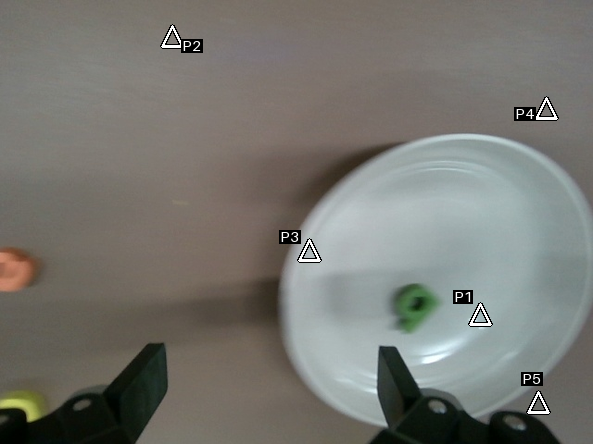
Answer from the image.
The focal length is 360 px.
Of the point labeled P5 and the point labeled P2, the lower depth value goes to the point labeled P2.
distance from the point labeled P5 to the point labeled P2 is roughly 36.4 centimeters
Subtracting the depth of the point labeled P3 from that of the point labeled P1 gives 3.5 centimeters.
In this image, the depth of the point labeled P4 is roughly 21.9 centimeters.
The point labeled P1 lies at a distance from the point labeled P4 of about 14.1 centimeters.
